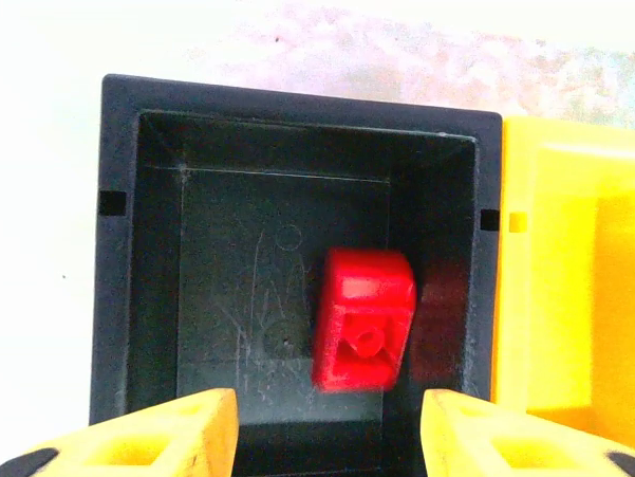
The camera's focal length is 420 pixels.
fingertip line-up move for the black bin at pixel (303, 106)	0.8 cm left / 5.1 cm up.
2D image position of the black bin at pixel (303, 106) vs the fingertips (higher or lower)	Higher.
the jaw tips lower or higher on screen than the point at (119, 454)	Higher.
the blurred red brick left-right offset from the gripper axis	1.3 cm right.
